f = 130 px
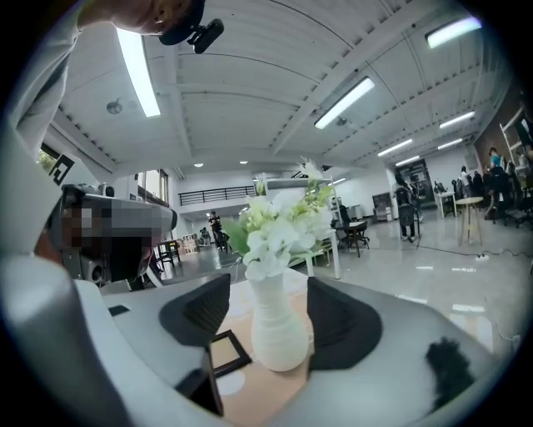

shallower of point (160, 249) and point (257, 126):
Point (257, 126).
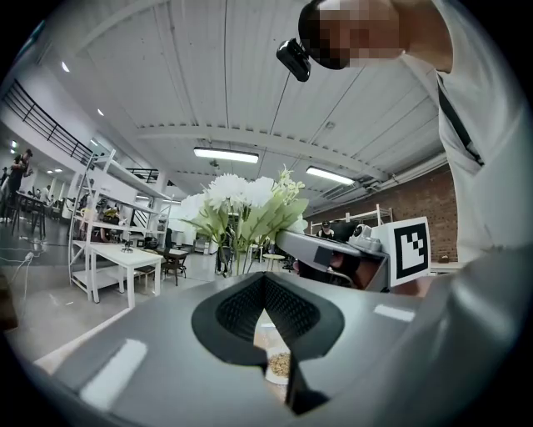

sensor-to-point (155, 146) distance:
2.3 m.
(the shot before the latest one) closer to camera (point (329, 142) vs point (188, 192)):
Point (329, 142).
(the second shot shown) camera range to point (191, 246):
5.6 m.
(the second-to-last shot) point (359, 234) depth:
2.7 m.
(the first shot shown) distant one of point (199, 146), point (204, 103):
Point (199, 146).
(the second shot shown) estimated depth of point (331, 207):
4.8 m.
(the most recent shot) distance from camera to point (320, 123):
1.7 m.
